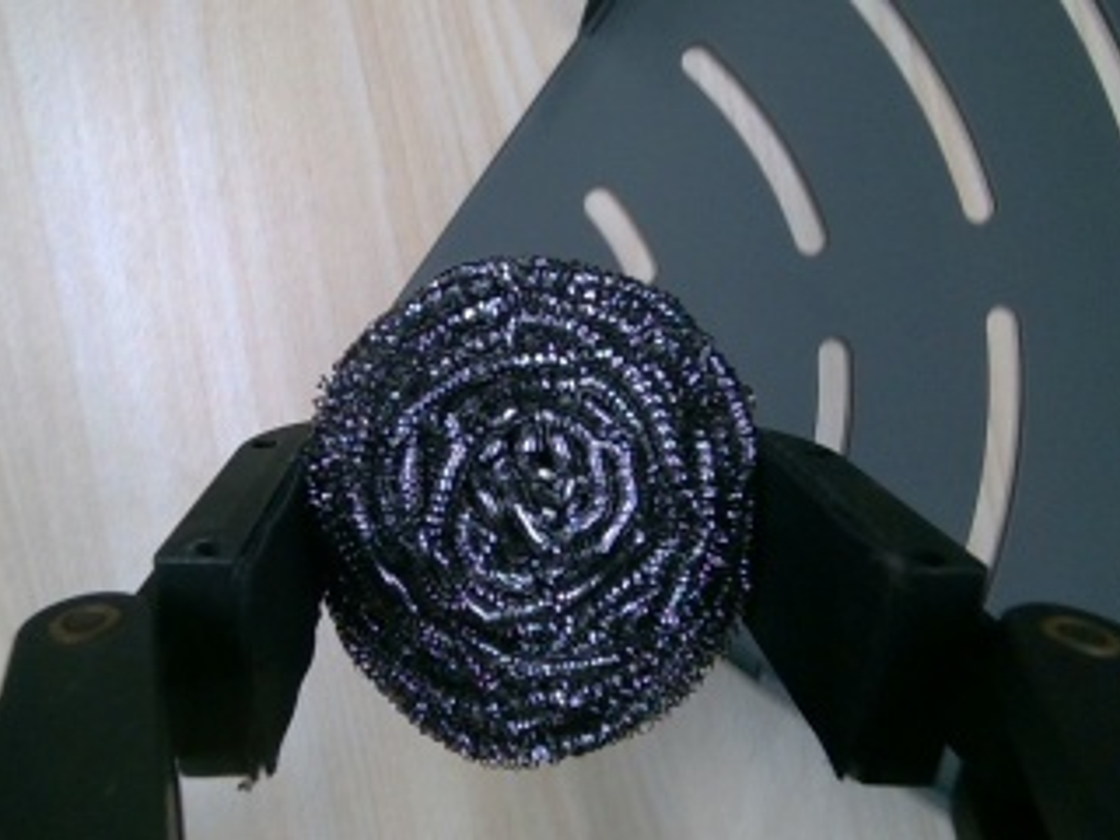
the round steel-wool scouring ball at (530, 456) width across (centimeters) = 4.6
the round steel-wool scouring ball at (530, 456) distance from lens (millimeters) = 75
